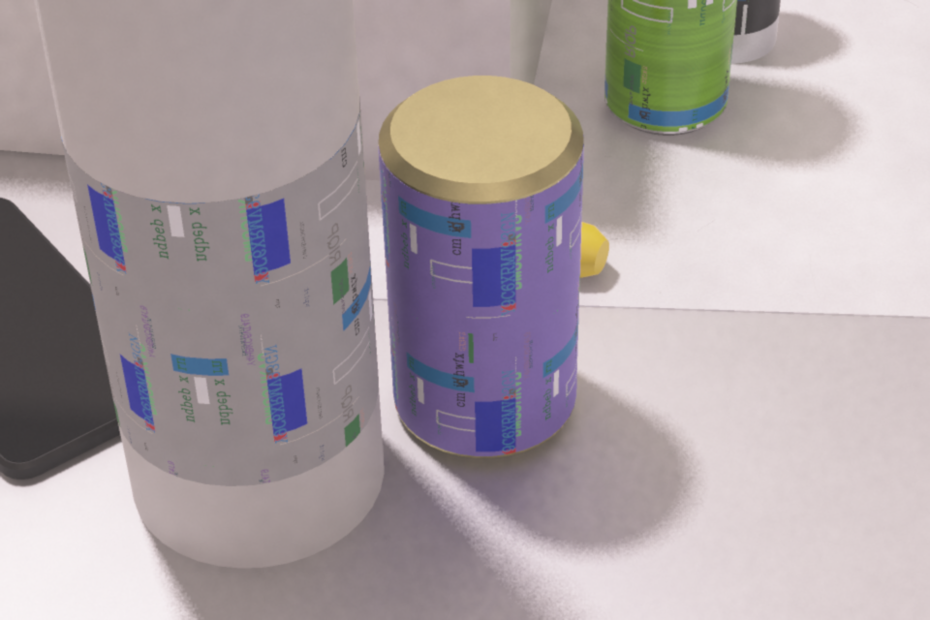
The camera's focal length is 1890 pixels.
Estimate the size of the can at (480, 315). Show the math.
True span ≈ 13.3 cm
Edge pixels: (480, 76), (480, 457)
Span in the image = 457 - 76 = 381 px
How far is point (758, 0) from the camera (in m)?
0.82
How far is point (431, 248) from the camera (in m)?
0.60
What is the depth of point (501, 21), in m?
0.72
